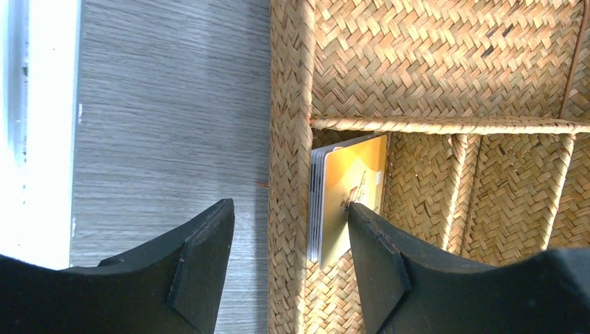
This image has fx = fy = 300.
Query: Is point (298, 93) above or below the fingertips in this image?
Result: Above.
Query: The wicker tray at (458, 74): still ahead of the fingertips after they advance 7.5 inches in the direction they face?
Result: Nope.
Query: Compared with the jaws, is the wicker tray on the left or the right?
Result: Right.
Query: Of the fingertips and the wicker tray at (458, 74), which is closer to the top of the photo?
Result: The wicker tray at (458, 74).
